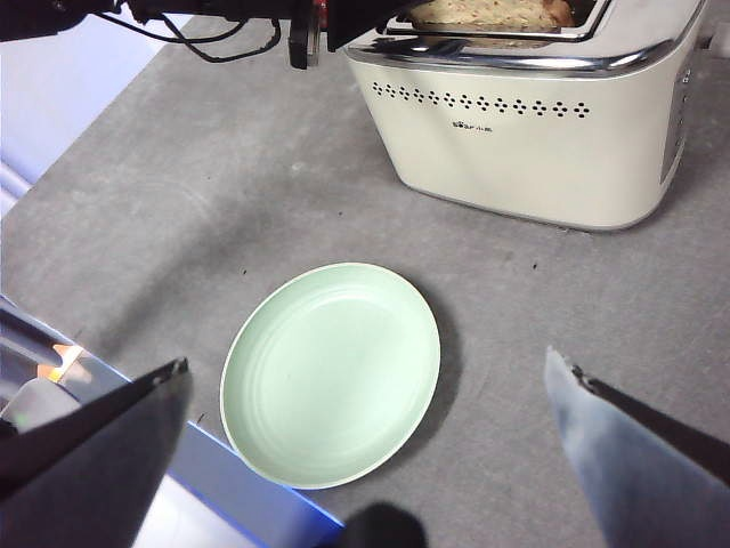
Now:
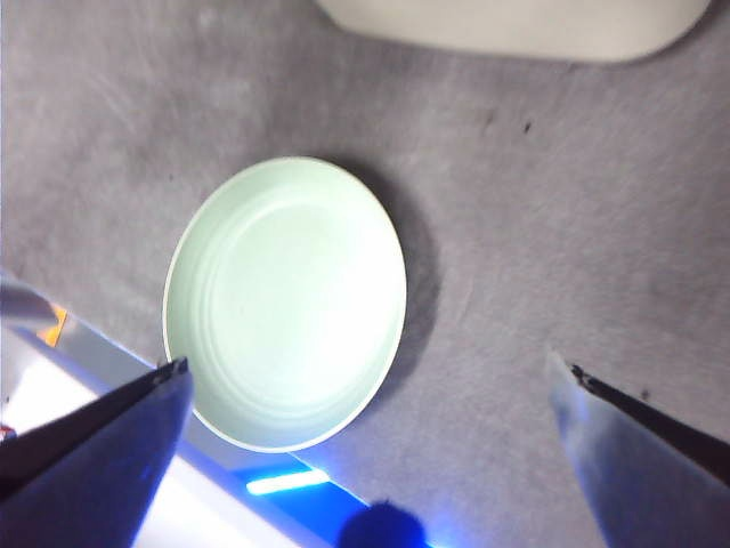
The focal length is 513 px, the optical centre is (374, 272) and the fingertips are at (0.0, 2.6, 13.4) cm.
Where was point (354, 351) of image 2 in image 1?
[386, 413]
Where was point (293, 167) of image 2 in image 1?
[356, 269]
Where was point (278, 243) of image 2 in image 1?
[331, 327]
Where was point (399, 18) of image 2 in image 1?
[449, 185]
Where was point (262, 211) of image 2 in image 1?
[321, 302]
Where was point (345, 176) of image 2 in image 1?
[396, 278]
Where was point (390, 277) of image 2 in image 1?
[426, 355]
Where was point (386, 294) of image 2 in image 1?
[421, 368]
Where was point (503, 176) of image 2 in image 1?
[516, 296]
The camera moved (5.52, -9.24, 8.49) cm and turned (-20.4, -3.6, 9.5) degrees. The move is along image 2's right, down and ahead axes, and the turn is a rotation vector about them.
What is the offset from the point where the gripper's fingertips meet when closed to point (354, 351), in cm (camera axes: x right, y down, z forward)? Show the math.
Match in image 1: (386, 413)
Lens distortion: small
With the camera's turn undone = (386, 413) rotated by (20.4, 3.6, -9.5) degrees = (425, 221)
Shift in y = 221 - 351 = -130 px
Pixels from centre = 221 - 272 = -51 px
Depth = (focal length * move down - pixels from centre * move ahead) / shift = (513 * (-9.24) - (-51) * 8.49) / (-130) = (-4740.12 - (-432.99)) / (-130) = -4307.13 / (-130) = 33.1 cm
Right of the camera = (x - centre x) * depth / focal length = (354 - 374) * 33.1 / 513 = -1.3 cm
Down from the camera = (y - centre y) * depth / focal length = (351 - 272) * 33.1 / 513 = 5.1 cm
Offset = (right, down, depth) - fingertips = (-1.3, 5.1, 33.1) - (0.0, 2.6, 13.4) = (-1.3, 2.5, 19.7) cm
Between the fingers? no
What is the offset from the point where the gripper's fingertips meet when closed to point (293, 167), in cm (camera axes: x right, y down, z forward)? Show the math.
Match in image 1: (356, 269)
Lens distortion: small
With the camera's turn undone = (356, 269) rotated by (20.4, 3.6, -9.5) degrees = (372, 79)
Shift in y = 79 - 167 = -88 px
Pixels from centre = 79 - 272 = -193 px
Depth = (focal length * move down - pixels from centre * move ahead) / shift = (513 * (-9.24) - (-193) * 8.49) / (-88) = (-4740.12 - (-1638.57)) / (-88) = -3101.55 / (-88) = 35.2 cm
Right of the camera = (x - centre x) * depth / focal length = (293 - 374) * 35.2 / 513 = -5.6 cm
Down from the camera = (y - centre y) * depth / focal length = (167 - 272) * 35.2 / 513 = -7.2 cm
Offset = (right, down, depth) - fingertips = (-5.6, -7.2, 35.2) - (0.0, 2.6, 13.4) = (-5.6, -9.8, 21.8) cm
Between the fingers? no
